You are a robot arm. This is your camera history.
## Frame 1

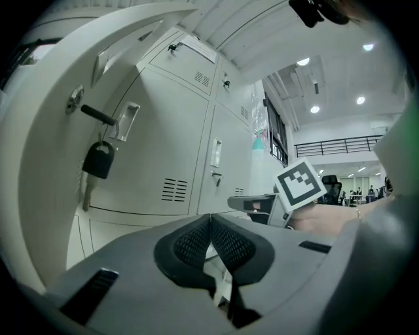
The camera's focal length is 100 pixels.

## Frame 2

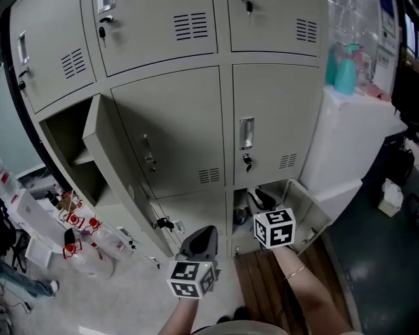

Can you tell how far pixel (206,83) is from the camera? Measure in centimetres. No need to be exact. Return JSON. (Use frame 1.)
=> {"estimate_cm": 36}
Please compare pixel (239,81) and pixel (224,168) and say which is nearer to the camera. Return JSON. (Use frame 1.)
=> {"estimate": "pixel (224,168)"}
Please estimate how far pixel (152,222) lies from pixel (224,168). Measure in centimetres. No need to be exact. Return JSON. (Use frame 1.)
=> {"estimate_cm": 30}
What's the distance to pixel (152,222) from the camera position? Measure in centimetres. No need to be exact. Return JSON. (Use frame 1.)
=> {"estimate_cm": 22}
